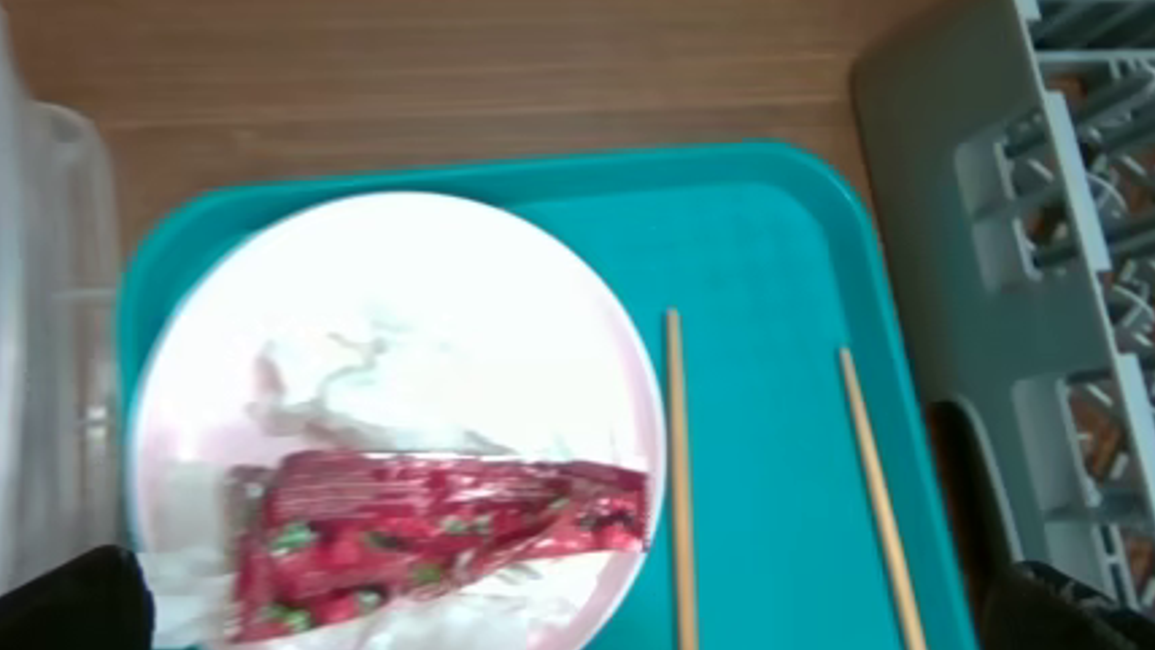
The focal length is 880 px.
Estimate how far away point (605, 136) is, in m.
0.383
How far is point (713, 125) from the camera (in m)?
0.396
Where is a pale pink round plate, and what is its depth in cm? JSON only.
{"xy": [416, 257], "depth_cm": 34.0}
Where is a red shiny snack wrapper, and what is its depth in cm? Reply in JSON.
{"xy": [381, 527], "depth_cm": 27.0}
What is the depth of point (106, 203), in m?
0.330
